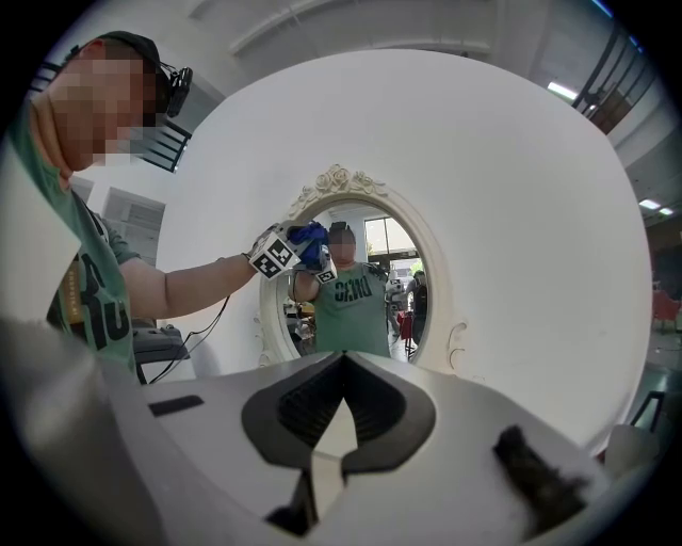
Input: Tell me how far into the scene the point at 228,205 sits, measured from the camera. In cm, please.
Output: 56.9cm.
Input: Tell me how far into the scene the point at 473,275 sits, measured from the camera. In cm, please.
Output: 30.2cm.
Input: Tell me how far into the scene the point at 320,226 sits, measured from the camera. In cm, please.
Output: 44.4cm.
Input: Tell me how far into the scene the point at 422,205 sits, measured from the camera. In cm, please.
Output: 34.3cm.
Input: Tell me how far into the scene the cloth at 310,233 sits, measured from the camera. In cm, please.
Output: 43.6cm.
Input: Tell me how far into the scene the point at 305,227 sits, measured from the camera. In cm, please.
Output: 43.7cm.
